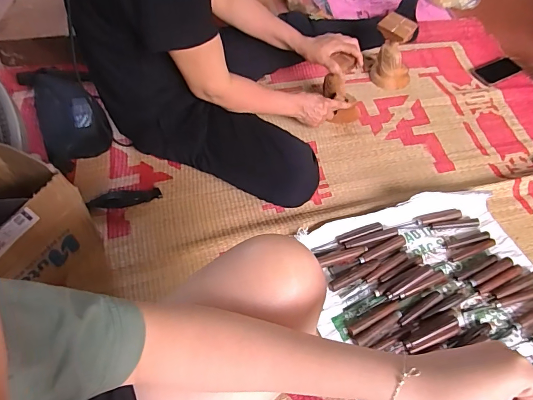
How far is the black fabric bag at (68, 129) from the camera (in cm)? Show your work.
Edge pixels: (40, 72), (72, 170)
Actual size parallel to the image plane ≈ 25.4 cm
Apparent size = √((72 - 40)² + (170 - 72)²) = 103 px
Focal length ≈ 370 px
Depth = focal length · actual size / apparent size = 370 · 25.4 / 103 = 91.2 cm
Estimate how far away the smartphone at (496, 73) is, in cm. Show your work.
Edge pixels: (477, 79), (516, 63)
Actual size parallel to the image plane ≈ 13.1 cm
Apparent size = √((516 - 477)² + (79 - 63)²) = 42 px
Depth = focal length · actual size / apparent size = 370 · 13.1 / 42 = 115.4 cm
